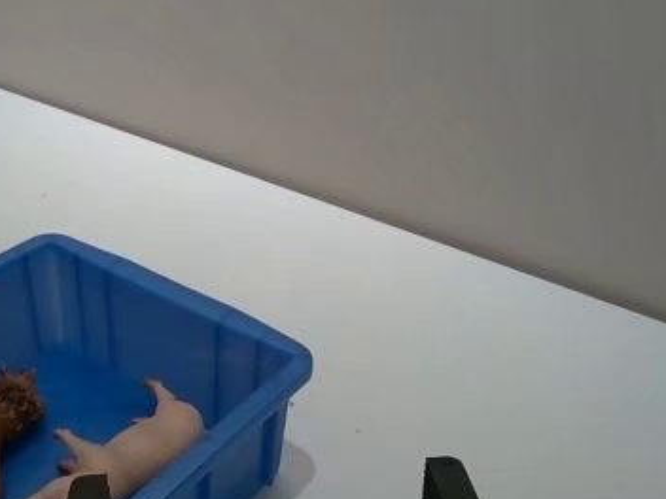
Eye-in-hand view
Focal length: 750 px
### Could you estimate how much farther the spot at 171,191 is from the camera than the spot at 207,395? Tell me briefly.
Around 23.3 cm deeper.

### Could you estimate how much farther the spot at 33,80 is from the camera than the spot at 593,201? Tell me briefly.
Around 23.3 cm deeper.

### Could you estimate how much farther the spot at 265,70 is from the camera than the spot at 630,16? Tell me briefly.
Around 14.3 cm deeper.

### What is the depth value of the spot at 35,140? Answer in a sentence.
It's roughly 66.5 cm from the lens.

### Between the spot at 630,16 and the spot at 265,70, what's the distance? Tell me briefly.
Somewhere around 27.0 cm.

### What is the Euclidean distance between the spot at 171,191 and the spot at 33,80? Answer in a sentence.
It's about 26.4 cm.

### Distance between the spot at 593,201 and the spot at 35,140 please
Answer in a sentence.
I get 47.3 cm.

